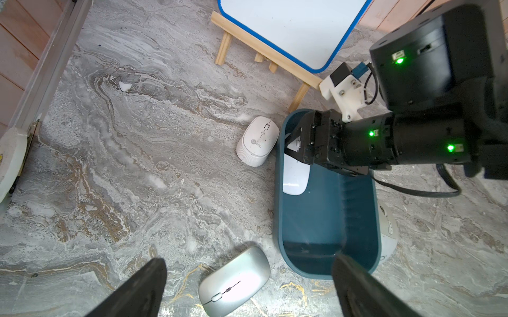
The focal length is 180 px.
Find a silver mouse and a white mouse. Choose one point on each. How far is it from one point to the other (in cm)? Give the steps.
Silver mouse: at (228, 287), depth ≈ 25.4 cm
White mouse: at (256, 143), depth ≈ 30.6 cm
Difference across the image ≈ 20.2 cm
Depth difference = 30.6 - 25.4 = 5.2 cm
Total distance = √(difference across the image² + depth difference²) = √(20.2² + 5.2²) = 20.9 cm
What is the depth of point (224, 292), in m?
0.252
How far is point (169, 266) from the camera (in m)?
0.262
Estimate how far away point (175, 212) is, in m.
0.282
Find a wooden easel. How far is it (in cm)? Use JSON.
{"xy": [267, 53], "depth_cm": 29.3}
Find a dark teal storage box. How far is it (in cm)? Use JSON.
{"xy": [327, 220], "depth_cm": 32.2}
